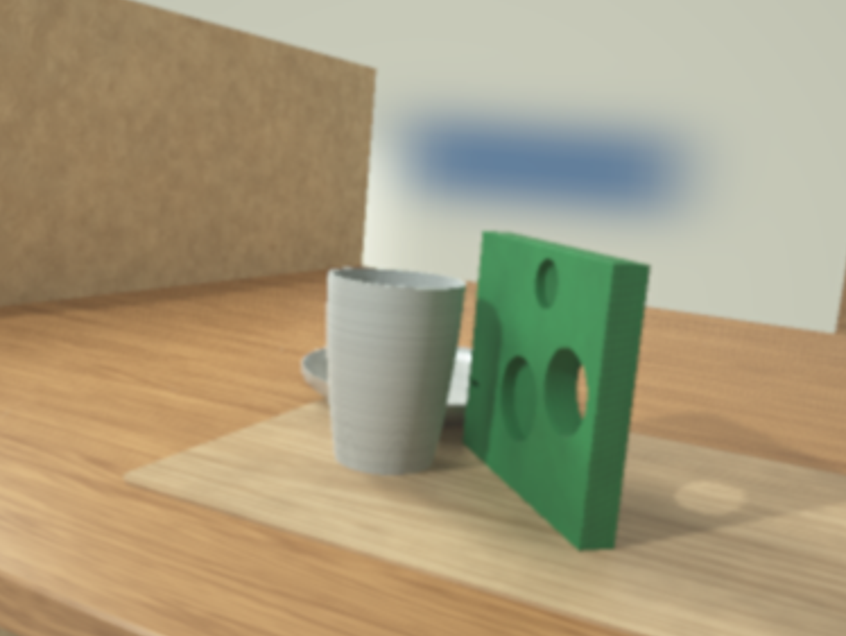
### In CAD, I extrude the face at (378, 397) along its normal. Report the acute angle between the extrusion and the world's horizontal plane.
~6°

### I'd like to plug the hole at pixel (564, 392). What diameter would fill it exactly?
~5cm

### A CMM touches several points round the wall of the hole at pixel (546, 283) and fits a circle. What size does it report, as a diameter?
~3cm

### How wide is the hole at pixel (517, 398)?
~5cm

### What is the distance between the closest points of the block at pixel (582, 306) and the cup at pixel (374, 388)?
~2cm

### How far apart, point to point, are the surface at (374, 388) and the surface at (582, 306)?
~14cm

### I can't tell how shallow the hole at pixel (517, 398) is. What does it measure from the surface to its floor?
~1cm

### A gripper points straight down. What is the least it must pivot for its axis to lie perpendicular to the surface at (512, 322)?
~90°

